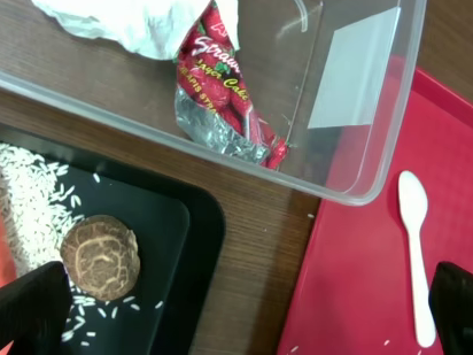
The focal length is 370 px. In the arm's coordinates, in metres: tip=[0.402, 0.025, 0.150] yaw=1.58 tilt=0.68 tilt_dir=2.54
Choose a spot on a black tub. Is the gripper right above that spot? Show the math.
Black tub: at (173, 230)
Going straight down, the gripper lands at: (146, 220)
Gap right in the picture ≈ 0.018 m
Gap up in the picture ≈ -0.007 m
Picture right, in the arm's axes = (cos(yaw), sin(yaw)) = (cos(1.58), sin(1.58)) = (-0.009, 1.000)
Picture up, in the arm's axes = (-sin(yaw), cos(yaw)) = (-1.000, -0.009)
Move = gap right · picture right + gap up · picture up = 0.018 · (-0.009, 1.000) + (-0.007) · (-1.000, -0.009) = (0.007, 0.018) m
Goal = tip + move = (0.402, 0.025) + (0.007, 0.018) = (0.409, 0.043) m
Distance to move = √(0.007² + 0.018²) = 0.019 m
Lined up (within 0.02 m)? 0.019 < 0.02, so yes
